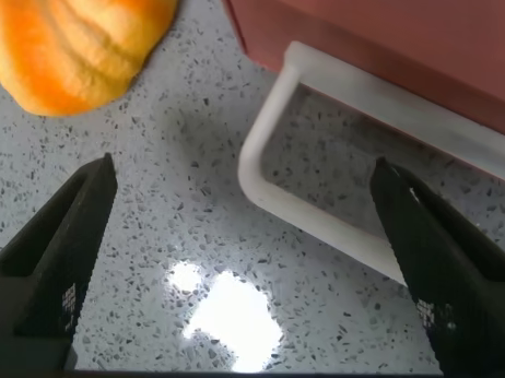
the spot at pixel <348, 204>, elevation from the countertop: 0 inches
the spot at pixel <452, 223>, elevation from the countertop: 3 inches
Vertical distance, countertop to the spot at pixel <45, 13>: 2 inches
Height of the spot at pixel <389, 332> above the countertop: 0 inches
